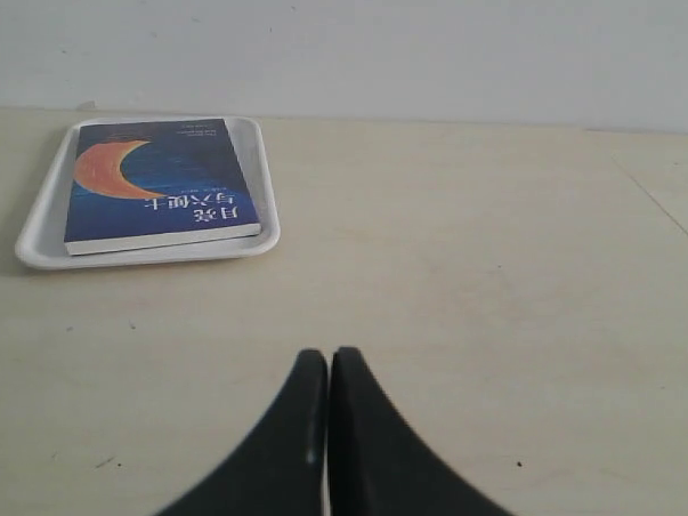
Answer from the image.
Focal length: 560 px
(1) Can the camera see the tray right now? (Y/N)
Solution: Y.
(2) How far from the camera would you say pixel (217, 30) is? In cm, please.
Solution: Approximately 60.5 centimeters.
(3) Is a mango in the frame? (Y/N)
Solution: N.
